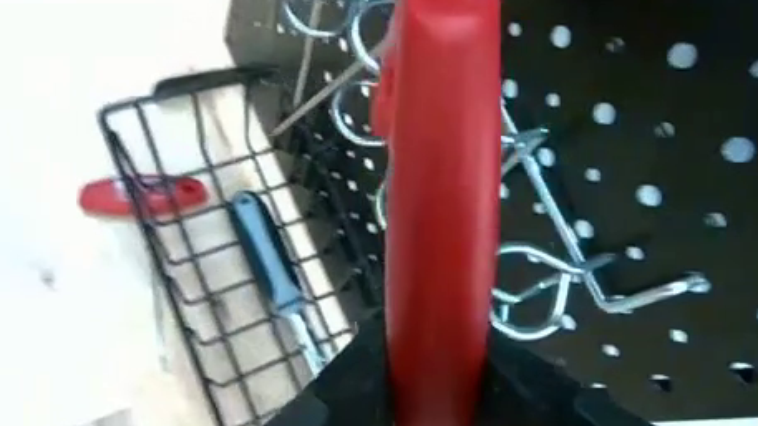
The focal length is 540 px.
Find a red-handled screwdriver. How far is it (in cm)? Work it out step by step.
Location: (435, 168)
Edge pixels: (387, 203), (498, 203)
Size in the image = 498 - 387 = 111 px
Physical size ≈ 1.6 cm
Depth = focal length * physical size / size in the image = 540 * 1.6 / 111 = 7.8 cm
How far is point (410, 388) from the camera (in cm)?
8.6
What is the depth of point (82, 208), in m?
0.339
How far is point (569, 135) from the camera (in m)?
0.171
